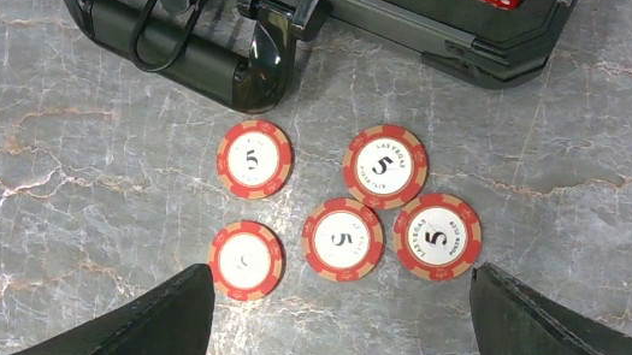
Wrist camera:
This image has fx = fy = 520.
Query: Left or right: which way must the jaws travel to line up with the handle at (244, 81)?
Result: To center on the handle at (244, 81), the arm must translate left.
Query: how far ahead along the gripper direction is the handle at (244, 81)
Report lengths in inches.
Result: The fingertips would draw level with the handle at (244, 81) after a forward move of 4.6 inches.
